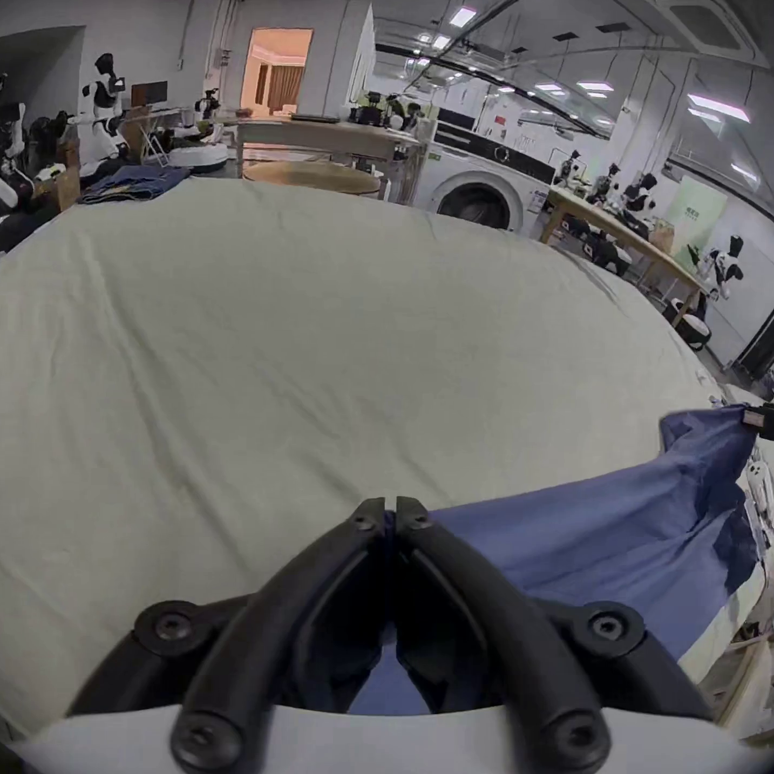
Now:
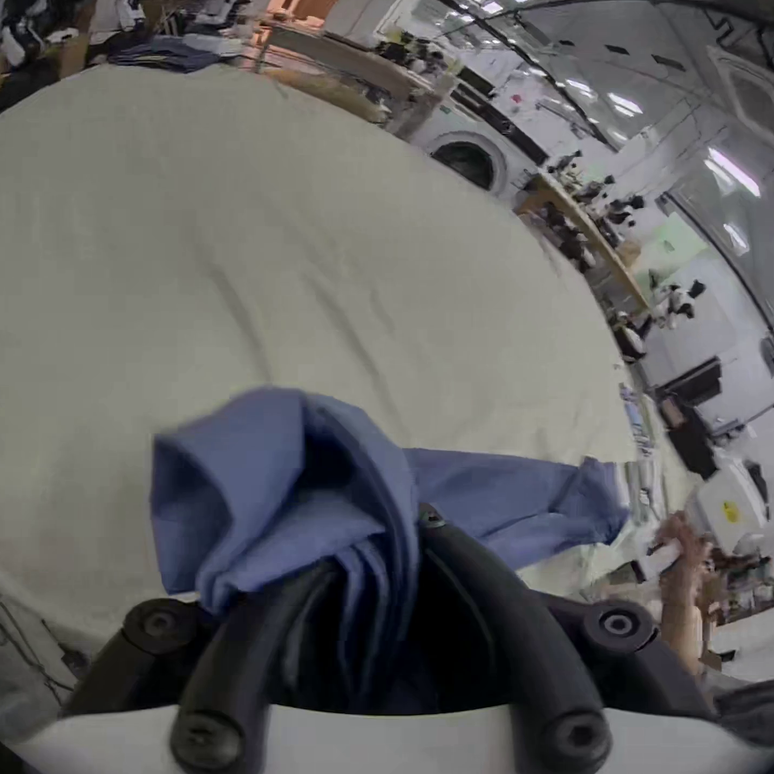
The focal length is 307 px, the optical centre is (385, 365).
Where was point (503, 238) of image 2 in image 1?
[544, 282]
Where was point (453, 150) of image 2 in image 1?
[462, 196]
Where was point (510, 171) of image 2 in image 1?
[522, 198]
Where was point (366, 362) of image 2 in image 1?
hidden
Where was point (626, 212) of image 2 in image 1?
[643, 196]
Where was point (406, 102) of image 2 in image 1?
[395, 161]
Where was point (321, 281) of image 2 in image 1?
[328, 456]
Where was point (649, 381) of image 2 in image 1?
[722, 360]
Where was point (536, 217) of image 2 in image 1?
[561, 234]
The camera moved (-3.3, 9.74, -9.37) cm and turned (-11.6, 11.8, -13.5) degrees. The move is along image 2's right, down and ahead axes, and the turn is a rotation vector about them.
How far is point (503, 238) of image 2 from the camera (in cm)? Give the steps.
In image 1: (544, 282)
Lens distortion: too large to triangulate
Depth ≈ 75.0 cm
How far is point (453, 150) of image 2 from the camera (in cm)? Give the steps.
In image 1: (462, 196)
Lens distortion: too large to triangulate
Depth ≈ 118.9 cm
